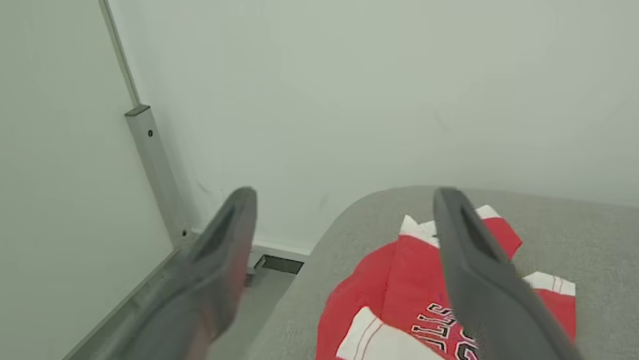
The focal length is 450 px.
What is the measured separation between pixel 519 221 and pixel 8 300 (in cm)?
65.5

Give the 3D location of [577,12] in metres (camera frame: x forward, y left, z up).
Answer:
(0.482, -0.291, 0.189)

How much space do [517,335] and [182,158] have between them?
819 mm

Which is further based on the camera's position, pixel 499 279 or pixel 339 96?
pixel 339 96

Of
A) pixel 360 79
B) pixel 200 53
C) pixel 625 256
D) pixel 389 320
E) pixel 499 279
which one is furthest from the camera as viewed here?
pixel 200 53

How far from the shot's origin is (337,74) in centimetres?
63.5

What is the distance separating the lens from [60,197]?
66.7cm

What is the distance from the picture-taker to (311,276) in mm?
421

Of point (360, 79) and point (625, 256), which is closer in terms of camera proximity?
point (625, 256)

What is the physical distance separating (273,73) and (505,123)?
340mm

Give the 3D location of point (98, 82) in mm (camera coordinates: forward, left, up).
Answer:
(690, 339, 150)

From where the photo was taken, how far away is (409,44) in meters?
0.574

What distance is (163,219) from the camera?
855 mm

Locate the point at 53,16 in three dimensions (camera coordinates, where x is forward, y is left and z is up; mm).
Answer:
(610, 366, 224)

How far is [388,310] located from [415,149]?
0.372m

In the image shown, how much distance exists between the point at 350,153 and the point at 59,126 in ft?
1.381

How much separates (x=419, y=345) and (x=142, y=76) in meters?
0.679

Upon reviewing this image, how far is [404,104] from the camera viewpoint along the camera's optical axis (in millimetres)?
617

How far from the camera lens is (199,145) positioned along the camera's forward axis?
2.635 feet

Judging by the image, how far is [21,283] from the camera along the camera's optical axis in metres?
0.636

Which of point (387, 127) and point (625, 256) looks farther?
point (387, 127)

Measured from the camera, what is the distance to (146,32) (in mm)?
727

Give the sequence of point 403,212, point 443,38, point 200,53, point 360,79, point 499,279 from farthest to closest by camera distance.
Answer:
point 200,53 → point 360,79 → point 443,38 → point 403,212 → point 499,279
